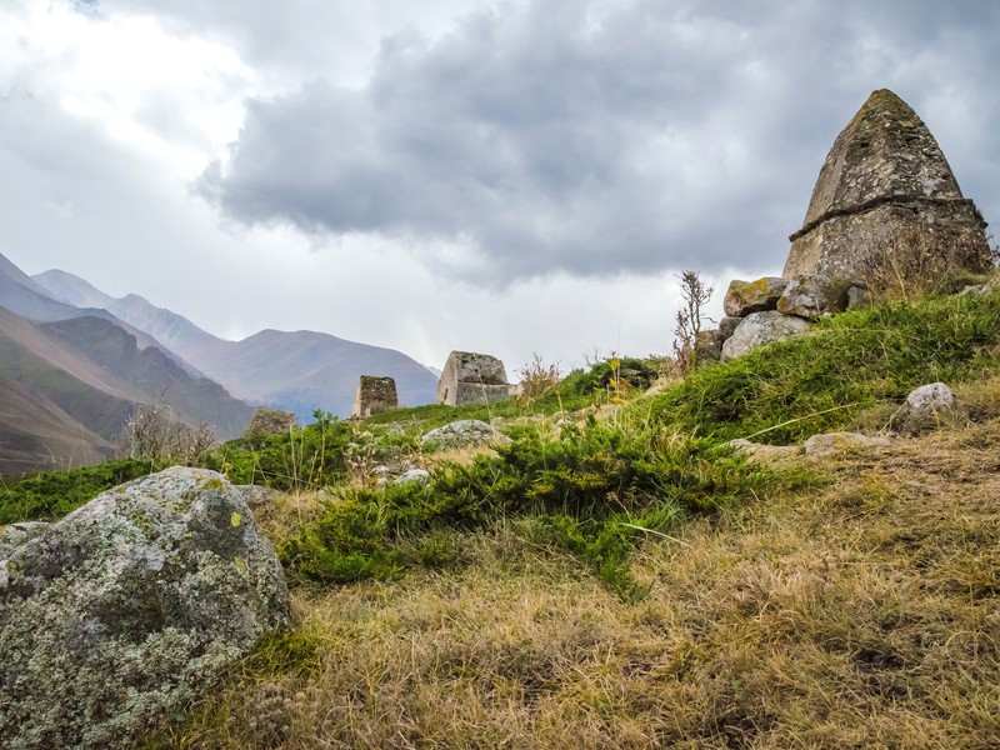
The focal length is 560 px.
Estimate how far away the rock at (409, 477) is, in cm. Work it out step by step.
Edge pixels: (396, 478), (430, 476)
Actual size ≈ 27.1 cm
Size in pixels = √((430 − 396)² + (478 − 476)²) = 34 px
Depth = focal length × actual size ÷ size in pixels = 560 × 27.1 ÷ 34 = 446.4 cm
